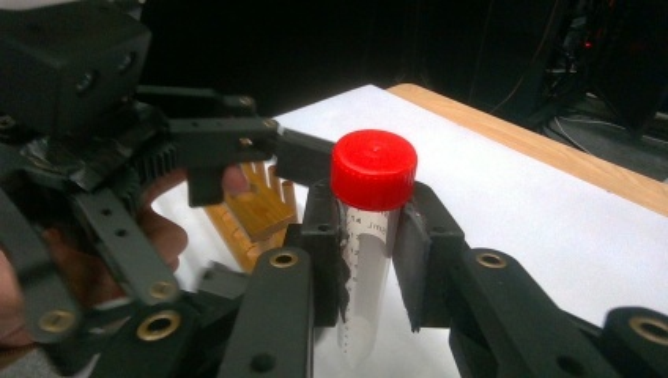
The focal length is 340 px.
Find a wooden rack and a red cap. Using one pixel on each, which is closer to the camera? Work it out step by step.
Wooden rack: at (256, 210), depth ~ 24.4 cm
Red cap: at (374, 172), depth ~ 6.7 cm
Depths: 6.7 < 24.4
Closer: red cap
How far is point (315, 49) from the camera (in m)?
1.181
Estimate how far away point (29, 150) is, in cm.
11.5
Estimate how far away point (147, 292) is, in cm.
9.2
